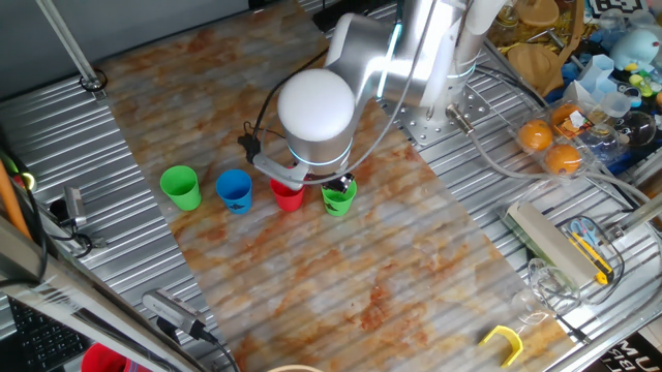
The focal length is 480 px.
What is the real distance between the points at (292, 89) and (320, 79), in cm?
3.5
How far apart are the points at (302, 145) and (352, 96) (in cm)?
9.7
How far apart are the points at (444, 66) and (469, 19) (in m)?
0.374
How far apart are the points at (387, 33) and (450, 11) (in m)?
0.083
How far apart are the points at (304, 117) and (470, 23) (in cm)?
55.0
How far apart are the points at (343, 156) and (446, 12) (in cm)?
24.5
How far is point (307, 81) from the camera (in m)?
0.556
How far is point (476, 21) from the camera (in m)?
0.930
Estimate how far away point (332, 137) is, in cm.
58.4
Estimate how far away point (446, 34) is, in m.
0.612
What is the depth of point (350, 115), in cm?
56.2
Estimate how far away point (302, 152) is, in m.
0.650
